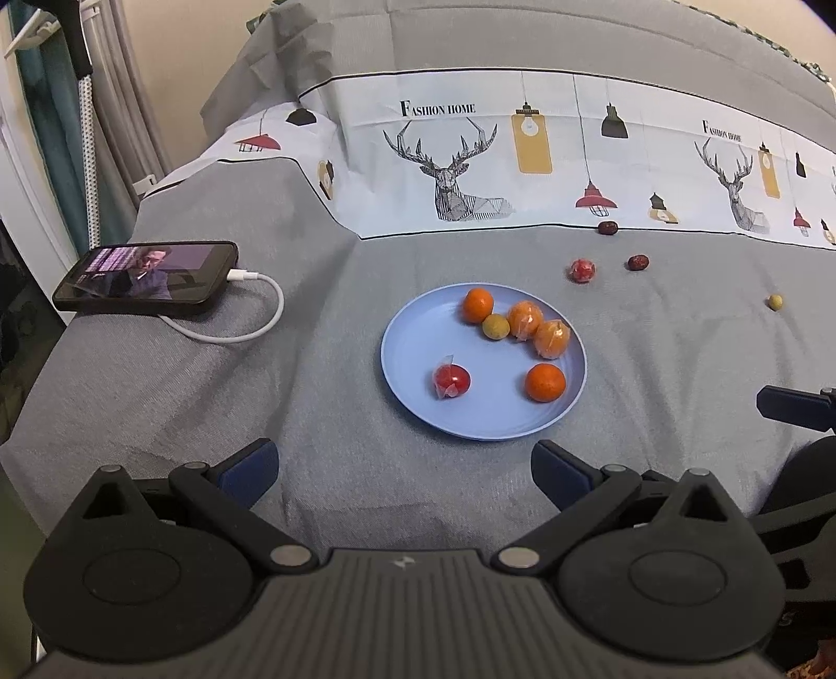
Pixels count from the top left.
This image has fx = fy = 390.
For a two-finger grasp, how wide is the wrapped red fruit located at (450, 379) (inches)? 1.3 in.
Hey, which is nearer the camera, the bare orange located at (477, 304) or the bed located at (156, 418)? The bed.
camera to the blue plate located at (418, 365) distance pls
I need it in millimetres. 374 mm.
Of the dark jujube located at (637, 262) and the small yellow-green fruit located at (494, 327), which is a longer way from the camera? The dark jujube.
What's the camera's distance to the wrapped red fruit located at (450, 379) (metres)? 0.340 m.
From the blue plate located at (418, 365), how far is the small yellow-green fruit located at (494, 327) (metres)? 0.088 m.
